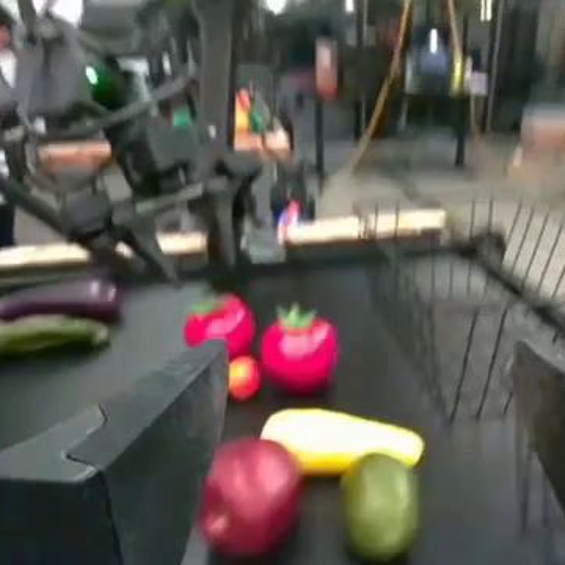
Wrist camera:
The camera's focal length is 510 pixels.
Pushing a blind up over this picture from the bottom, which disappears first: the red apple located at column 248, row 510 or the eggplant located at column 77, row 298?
the red apple
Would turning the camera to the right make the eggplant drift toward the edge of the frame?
yes
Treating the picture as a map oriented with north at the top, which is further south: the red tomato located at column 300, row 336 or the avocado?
the avocado
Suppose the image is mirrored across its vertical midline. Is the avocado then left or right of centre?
left
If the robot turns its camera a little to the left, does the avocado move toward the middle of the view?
no
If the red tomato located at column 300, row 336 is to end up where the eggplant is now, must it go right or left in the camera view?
left
